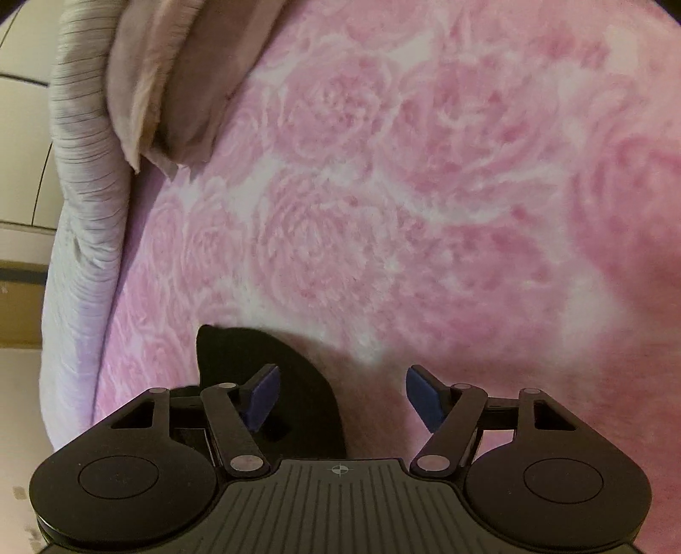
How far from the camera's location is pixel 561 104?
5.43 inches

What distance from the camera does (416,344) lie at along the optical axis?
0.197 metres

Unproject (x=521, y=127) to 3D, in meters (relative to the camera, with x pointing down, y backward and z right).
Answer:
(-0.104, -0.156, 0.112)

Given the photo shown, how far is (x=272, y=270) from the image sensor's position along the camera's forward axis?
0.276 m

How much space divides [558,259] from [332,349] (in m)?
0.167

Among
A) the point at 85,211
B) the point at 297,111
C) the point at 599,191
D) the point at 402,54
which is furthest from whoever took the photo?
the point at 85,211

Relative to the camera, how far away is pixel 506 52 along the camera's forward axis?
0.509ft

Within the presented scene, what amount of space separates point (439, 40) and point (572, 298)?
8.51 inches

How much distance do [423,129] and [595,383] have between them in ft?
0.646

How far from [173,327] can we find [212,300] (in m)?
0.104

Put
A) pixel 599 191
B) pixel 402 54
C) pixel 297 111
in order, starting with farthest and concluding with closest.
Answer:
pixel 297 111 → pixel 402 54 → pixel 599 191

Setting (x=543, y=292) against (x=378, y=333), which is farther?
(x=378, y=333)

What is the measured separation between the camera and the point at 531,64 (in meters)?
0.145

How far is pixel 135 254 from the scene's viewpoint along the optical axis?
1.513 ft

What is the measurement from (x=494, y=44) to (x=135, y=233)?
57.1cm

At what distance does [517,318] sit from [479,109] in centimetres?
13.8

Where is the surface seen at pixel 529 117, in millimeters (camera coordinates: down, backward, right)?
(-111, -153, 118)

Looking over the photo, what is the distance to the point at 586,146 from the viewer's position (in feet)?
0.433

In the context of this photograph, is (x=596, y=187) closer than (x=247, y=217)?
Yes

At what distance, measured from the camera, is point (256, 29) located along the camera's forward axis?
0.259 meters

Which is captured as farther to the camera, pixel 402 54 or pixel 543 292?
pixel 402 54

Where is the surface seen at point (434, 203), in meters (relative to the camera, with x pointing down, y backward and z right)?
(-0.058, -0.193, 0.059)

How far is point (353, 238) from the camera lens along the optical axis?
22.9 centimetres
